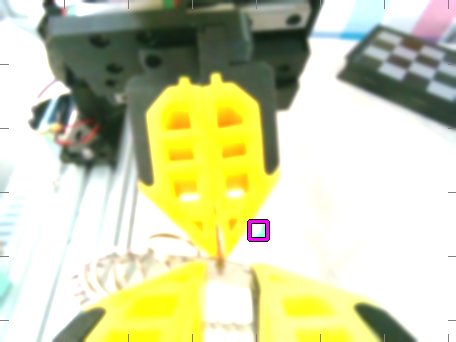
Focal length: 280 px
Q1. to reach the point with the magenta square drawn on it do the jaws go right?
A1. yes

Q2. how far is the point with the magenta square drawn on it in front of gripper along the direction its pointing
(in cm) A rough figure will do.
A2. 18

